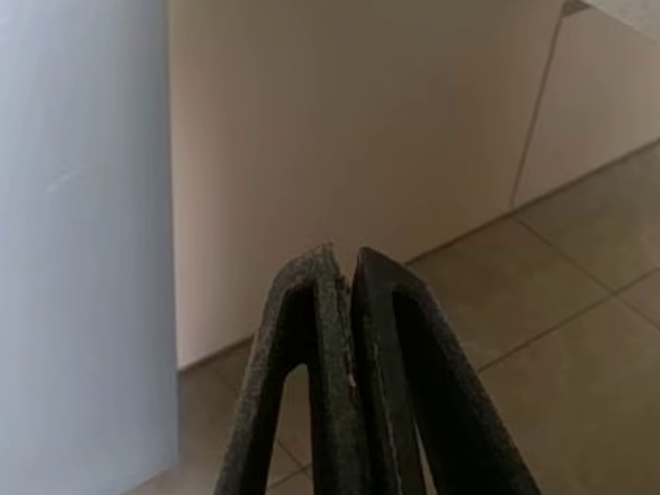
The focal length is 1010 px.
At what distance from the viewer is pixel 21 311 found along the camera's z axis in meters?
0.909

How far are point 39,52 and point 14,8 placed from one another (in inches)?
1.70

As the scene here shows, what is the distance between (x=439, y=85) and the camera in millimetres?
1255

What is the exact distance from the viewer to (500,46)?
50.61 inches

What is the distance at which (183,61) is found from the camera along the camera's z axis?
0.984 meters

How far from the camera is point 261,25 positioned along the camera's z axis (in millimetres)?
1022

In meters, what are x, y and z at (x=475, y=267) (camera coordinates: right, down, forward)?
(0.214, 0.030, 1.547)

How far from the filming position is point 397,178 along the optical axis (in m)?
1.312

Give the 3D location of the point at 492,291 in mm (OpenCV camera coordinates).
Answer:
(235, 64, 1516)

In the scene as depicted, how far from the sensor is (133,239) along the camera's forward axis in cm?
94.8

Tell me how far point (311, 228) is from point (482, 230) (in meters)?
0.440

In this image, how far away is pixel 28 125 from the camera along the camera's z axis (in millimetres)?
805

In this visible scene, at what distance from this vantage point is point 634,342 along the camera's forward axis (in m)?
1.459

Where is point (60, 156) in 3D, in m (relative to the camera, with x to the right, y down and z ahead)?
(-0.226, -0.076, 0.842)
